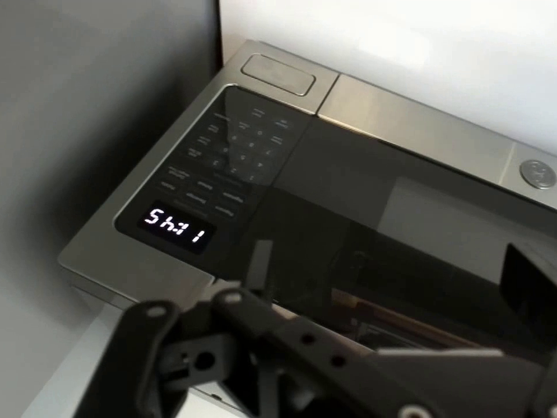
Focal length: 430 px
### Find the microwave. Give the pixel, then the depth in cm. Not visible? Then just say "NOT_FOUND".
(333,175), 35cm

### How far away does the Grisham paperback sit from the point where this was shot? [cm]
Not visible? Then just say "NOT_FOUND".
NOT_FOUND

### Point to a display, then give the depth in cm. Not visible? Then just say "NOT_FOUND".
(176,226), 31cm

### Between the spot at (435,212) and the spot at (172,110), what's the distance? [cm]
It comes to 30cm.

